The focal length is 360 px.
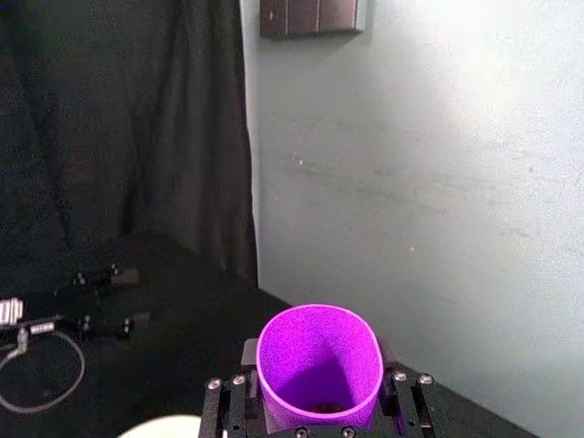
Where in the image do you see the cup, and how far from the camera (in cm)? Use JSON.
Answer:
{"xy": [319, 365], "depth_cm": 16.7}

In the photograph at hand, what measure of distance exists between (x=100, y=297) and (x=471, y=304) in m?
0.710

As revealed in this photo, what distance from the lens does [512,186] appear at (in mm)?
615

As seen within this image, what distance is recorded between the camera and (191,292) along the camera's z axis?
66.2cm

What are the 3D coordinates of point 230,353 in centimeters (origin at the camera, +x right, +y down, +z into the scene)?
(-8.8, 19.4, 51.9)

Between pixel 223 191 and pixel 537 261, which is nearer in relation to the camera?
pixel 537 261

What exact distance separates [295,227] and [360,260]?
210 mm

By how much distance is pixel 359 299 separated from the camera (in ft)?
2.954

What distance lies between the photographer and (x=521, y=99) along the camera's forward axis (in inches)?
22.67

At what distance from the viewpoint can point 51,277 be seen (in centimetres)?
71.8

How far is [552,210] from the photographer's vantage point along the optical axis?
58.5 centimetres

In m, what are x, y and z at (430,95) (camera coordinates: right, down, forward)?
(0.259, -0.232, 0.667)

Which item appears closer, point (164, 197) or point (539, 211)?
point (539, 211)

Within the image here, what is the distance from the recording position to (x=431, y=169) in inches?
27.55

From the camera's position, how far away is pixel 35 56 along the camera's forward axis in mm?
701

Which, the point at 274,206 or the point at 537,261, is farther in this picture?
the point at 274,206

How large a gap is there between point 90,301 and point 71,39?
0.594 metres

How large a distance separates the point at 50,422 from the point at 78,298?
0.502 ft
